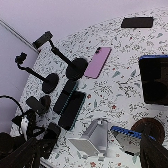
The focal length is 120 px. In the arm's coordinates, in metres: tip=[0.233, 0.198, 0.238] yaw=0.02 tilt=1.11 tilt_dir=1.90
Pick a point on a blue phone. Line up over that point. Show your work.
Blue phone: pixel (129, 134)
Going straight down, the gripper lands at: (127, 145)
Error right in the picture ≈ 0.018 m
Error up in the picture ≈ 0.013 m
Picture right, in the arm's axes = (cos(yaw), sin(yaw)) = (cos(0.02), sin(0.02)) = (1.000, 0.020)
Picture up, in the arm's axes = (-sin(yaw), cos(yaw)) = (-0.020, 1.000)
Move = error right × picture right + error up × picture up = 0.018 × (1.000, 0.020) + 0.013 × (-0.020, 1.000) = (0.018, 0.013) m
New position = tip + move = (0.233, 0.198) + (0.018, 0.013) = (0.251, 0.211) m
Distance to move = √(0.018² + 0.013²) = 0.022 m
Lined up before the move (within 0.02 m)? 0.022 ≥ 0.02, so no
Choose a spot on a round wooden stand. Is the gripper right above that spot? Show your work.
Round wooden stand: pixel (150, 127)
Going straight down, the gripper lands at: (127, 145)
Error right in the picture ≈ 0.041 m
Error up in the picture ≈ 0.036 m
Picture right, in the arm's axes = (cos(yaw), sin(yaw)) = (cos(0.02), sin(0.02)) = (1.000, 0.020)
Picture up, in the arm's axes = (-sin(yaw), cos(yaw)) = (-0.020, 1.000)
Move = error right × picture right + error up × picture up = 0.041 × (1.000, 0.020) + 0.036 × (-0.020, 1.000) = (0.040, 0.037) m
New position = tip + move = (0.233, 0.198) + (0.040, 0.037) = (0.273, 0.235) m
Distance to move = √(0.040² + 0.037²) = 0.054 m
Lined up (within 0.02 m)? 0.054 ≥ 0.02, so no
